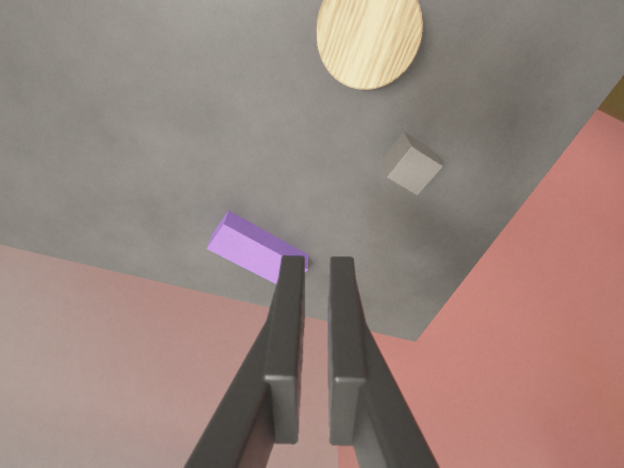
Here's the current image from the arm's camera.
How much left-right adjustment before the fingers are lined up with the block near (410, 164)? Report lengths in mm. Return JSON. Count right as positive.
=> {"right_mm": 60}
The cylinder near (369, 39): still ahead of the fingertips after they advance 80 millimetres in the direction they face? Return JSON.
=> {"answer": true}
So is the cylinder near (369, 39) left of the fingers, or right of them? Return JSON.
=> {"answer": "right"}
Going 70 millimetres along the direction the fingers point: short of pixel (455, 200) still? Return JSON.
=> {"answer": true}
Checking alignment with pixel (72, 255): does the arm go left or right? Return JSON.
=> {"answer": "left"}
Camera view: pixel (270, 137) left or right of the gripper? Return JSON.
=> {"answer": "left"}
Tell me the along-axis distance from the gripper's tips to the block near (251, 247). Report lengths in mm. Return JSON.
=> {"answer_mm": 152}
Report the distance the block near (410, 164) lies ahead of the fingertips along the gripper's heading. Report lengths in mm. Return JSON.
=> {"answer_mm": 145}
